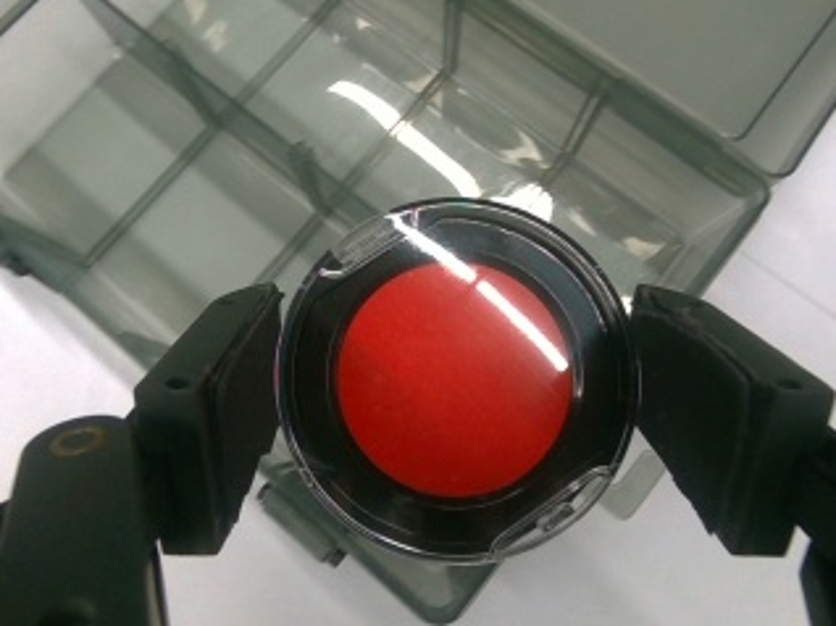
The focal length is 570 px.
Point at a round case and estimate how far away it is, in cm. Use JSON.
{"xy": [456, 380], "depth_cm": 8.5}
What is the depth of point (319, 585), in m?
0.163
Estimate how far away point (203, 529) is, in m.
0.071
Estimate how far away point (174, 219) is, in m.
0.184
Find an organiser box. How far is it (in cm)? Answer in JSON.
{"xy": [245, 164], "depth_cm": 18.6}
